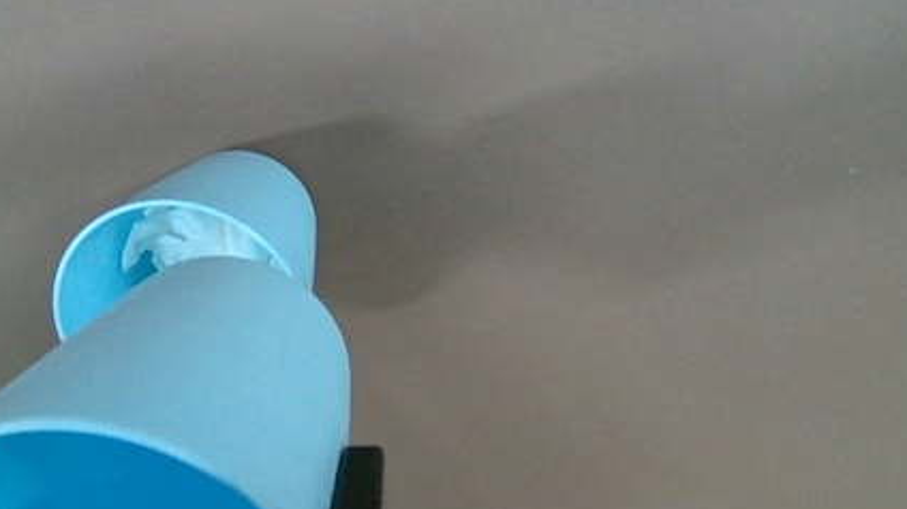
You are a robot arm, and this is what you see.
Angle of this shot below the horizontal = 66 degrees
